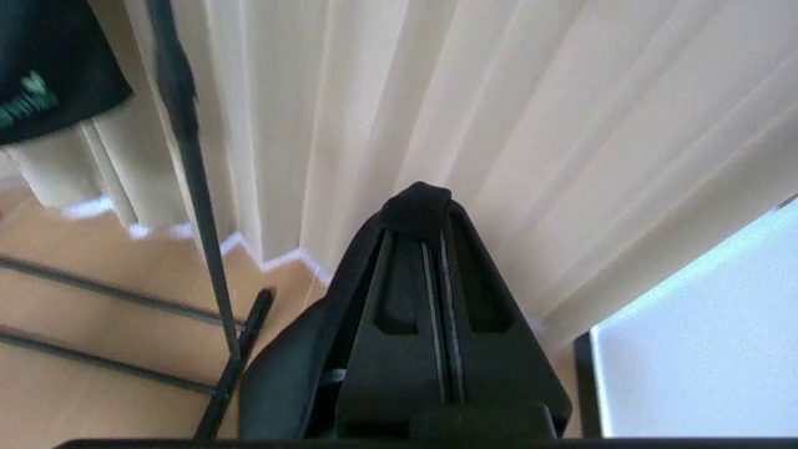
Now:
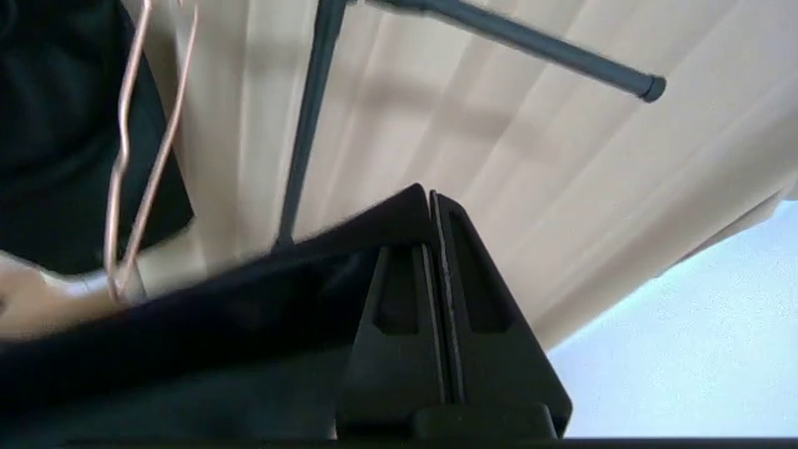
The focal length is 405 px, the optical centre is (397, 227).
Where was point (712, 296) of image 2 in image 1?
out of view
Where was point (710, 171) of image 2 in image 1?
out of view
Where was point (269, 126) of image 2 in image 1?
out of view
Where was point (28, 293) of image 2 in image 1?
[24, 204]
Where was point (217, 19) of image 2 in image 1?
out of view
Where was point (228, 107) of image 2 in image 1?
out of view
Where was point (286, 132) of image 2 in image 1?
out of view
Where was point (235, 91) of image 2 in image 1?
out of view
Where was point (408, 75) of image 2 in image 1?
out of view
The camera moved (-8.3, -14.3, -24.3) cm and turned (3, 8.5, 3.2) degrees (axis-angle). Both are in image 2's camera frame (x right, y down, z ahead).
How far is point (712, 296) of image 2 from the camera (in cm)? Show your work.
Same point in image 1: out of view, so can't triangulate
Depth ≈ 93.3 cm
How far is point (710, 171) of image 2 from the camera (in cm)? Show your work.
Same point in image 1: out of view, so can't triangulate
Depth ≈ 79.2 cm
